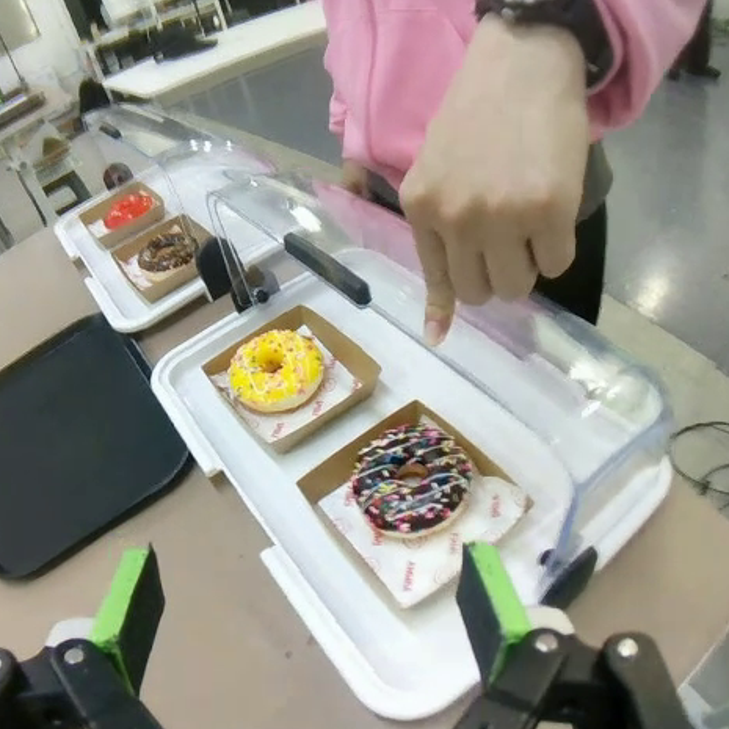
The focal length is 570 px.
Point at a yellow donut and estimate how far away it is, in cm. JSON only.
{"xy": [278, 369], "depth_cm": 57.4}
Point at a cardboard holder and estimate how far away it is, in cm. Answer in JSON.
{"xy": [361, 366], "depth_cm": 53.8}
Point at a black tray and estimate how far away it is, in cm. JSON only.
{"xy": [72, 444], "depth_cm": 60.0}
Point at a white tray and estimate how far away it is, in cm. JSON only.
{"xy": [403, 660], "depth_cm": 35.9}
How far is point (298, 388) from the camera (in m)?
0.525
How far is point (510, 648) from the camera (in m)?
0.093
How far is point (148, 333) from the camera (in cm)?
69.7
